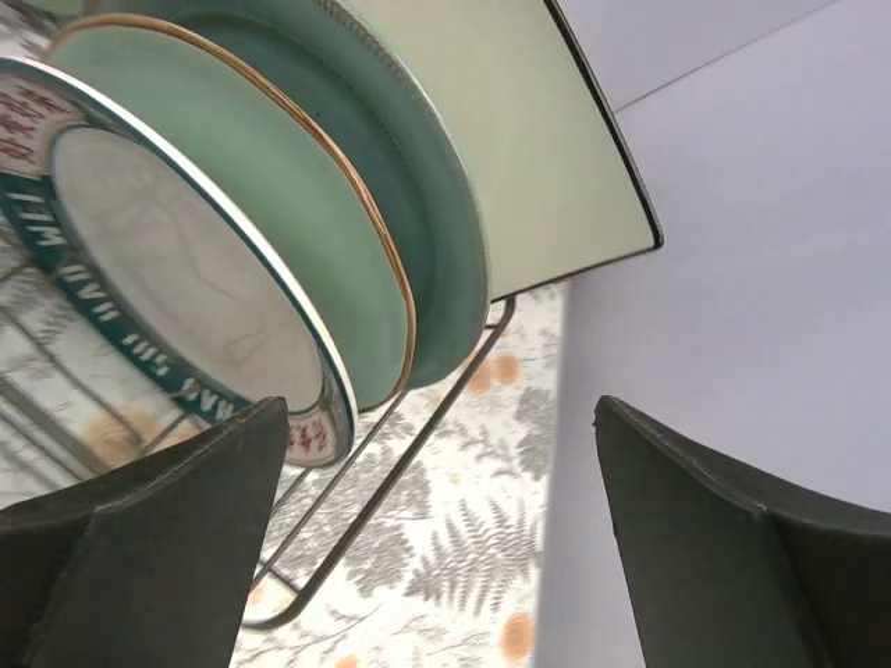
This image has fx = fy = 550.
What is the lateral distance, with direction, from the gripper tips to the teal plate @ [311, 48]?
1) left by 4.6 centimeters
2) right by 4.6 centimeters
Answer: 1) left by 4.6 centimeters
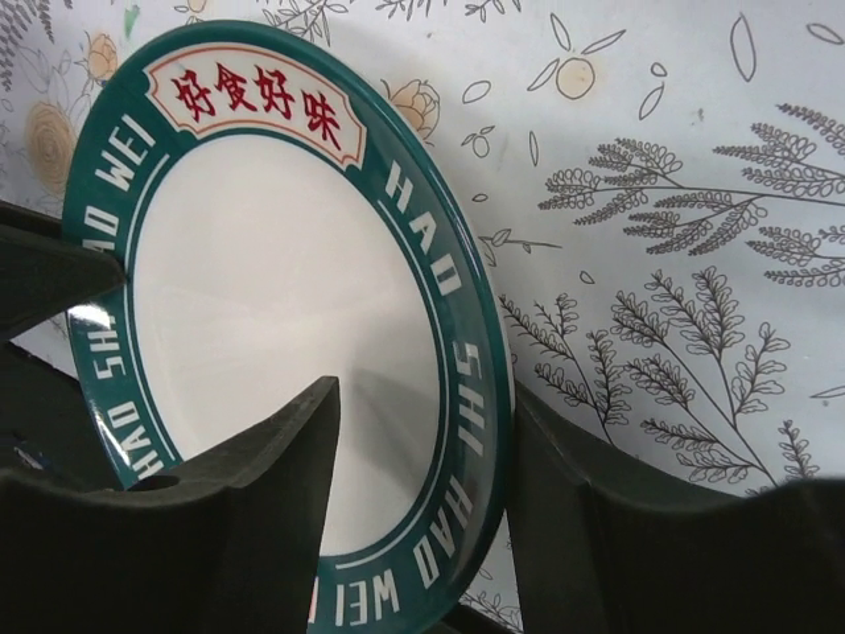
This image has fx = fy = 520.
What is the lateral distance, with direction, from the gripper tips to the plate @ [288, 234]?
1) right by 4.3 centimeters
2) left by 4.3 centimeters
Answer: 2) left by 4.3 centimeters
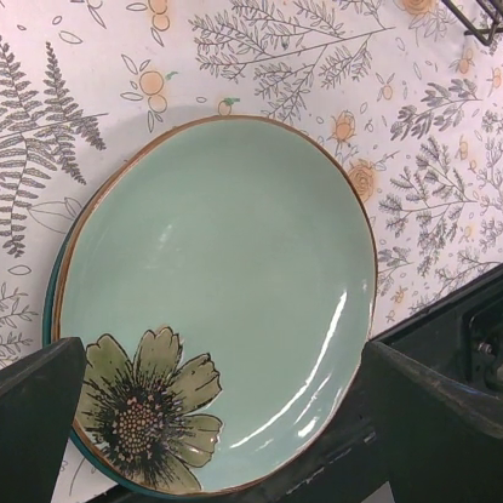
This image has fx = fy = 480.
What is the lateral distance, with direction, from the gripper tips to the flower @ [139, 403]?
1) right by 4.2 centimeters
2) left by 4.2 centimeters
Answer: 2) left by 4.2 centimeters
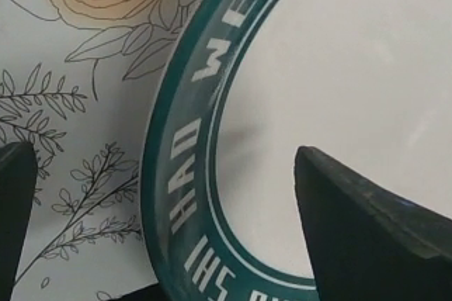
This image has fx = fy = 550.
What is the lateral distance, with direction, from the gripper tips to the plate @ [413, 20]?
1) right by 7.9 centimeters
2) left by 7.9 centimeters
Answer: 1) right by 7.9 centimeters
